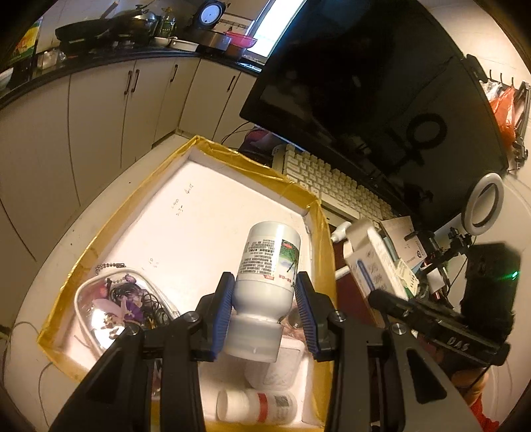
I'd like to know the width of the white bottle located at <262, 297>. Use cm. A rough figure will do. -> 3 cm
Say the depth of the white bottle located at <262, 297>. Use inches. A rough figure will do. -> 4 in
